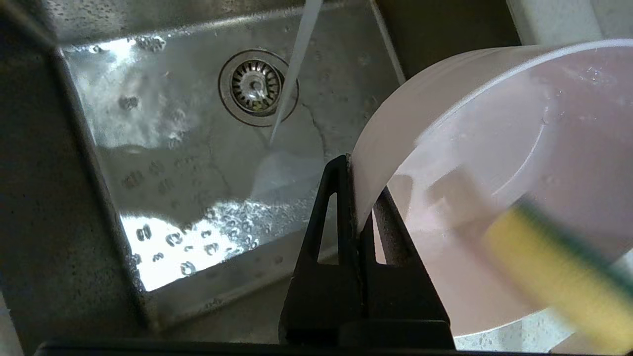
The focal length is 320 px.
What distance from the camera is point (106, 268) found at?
14.33 inches

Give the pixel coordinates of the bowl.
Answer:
(476, 264)

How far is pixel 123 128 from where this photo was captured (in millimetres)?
430

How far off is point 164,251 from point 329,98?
1.068ft

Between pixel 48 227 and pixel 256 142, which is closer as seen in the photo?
pixel 48 227

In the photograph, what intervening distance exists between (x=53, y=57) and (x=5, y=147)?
214mm

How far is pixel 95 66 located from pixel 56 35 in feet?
0.160

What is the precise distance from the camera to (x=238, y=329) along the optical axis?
1.159ft

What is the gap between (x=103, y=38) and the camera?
1.411 ft

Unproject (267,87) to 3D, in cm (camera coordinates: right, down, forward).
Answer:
(-7.6, -14.3, 48.7)

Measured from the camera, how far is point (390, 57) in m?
0.535

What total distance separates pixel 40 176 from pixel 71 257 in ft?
0.265

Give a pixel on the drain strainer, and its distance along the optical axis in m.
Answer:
(254, 86), 0.483 m

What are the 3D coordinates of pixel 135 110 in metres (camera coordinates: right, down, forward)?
(-0.248, -0.098, 0.436)

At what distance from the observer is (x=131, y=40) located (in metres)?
0.445

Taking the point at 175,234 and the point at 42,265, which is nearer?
the point at 42,265

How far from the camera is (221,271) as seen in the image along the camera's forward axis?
0.437 m

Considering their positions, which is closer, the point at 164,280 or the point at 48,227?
the point at 48,227

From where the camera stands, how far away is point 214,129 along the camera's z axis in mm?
461
